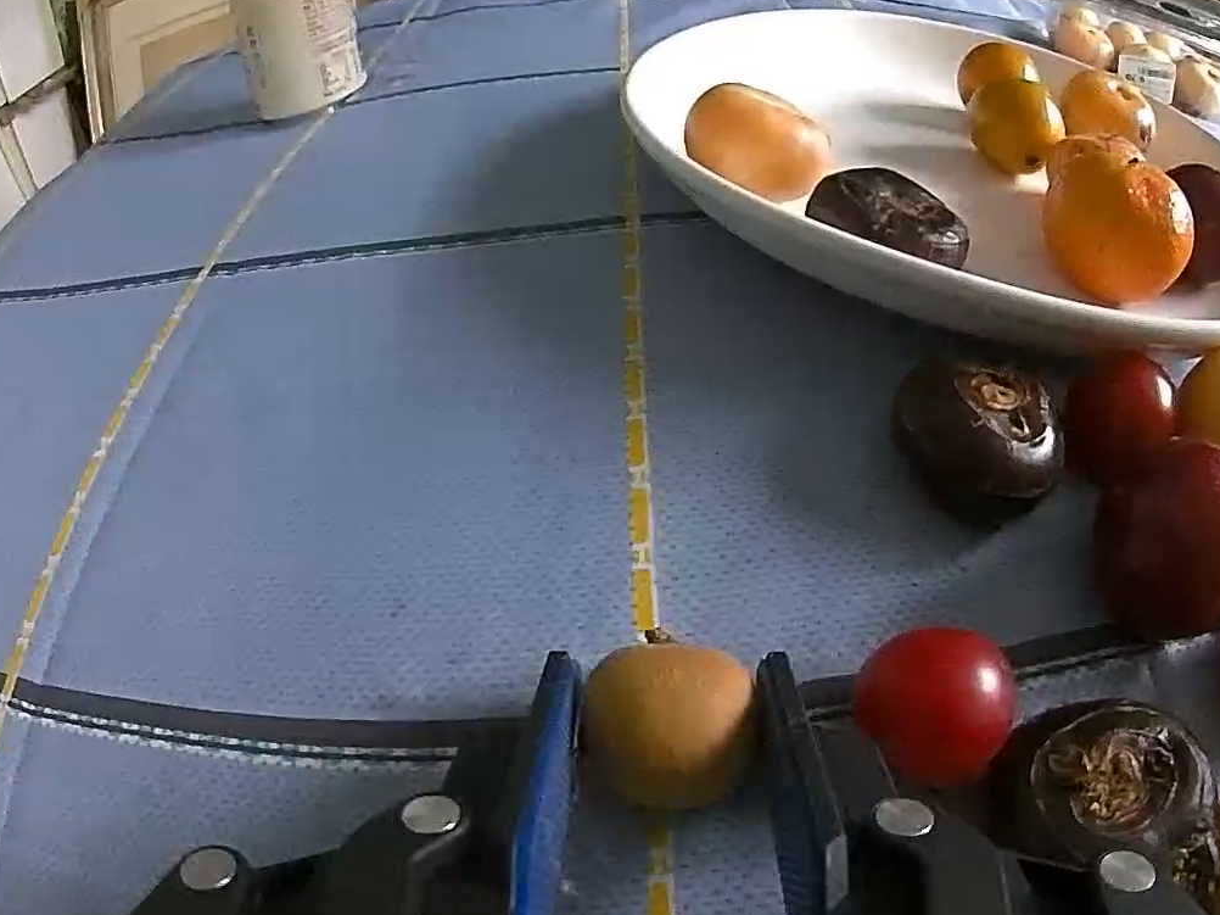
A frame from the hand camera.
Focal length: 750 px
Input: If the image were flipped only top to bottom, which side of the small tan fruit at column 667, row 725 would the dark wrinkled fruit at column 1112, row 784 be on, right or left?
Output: right
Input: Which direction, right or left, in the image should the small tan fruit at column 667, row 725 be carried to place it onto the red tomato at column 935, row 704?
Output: right
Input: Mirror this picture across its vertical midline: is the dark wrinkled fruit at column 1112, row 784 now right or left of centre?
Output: left
